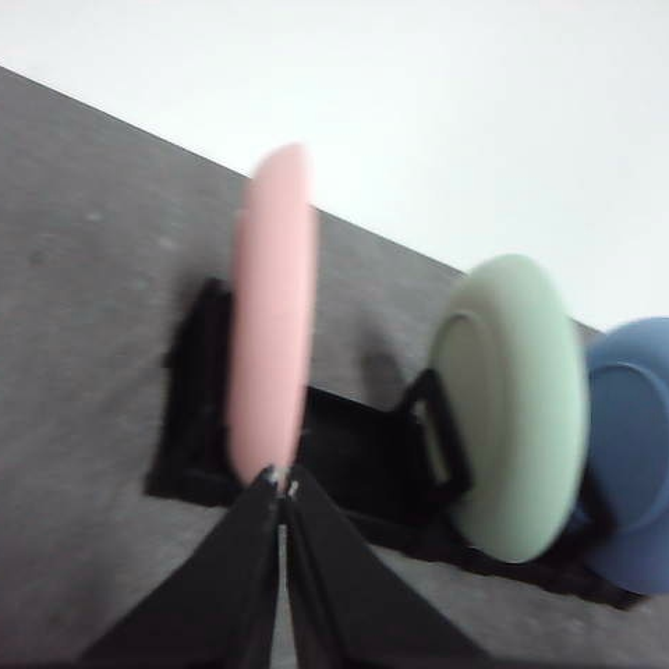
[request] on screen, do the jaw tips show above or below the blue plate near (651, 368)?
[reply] below
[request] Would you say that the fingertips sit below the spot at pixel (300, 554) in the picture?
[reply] no
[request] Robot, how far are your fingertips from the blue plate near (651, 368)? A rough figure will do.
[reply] 40 cm
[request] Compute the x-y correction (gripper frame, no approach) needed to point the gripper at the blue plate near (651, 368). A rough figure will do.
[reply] 25 cm right, then 10 cm down
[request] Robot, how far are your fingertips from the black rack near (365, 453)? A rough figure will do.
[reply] 37 cm
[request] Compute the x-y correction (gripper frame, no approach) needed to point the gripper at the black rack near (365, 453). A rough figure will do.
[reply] 6 cm right, then 18 cm down
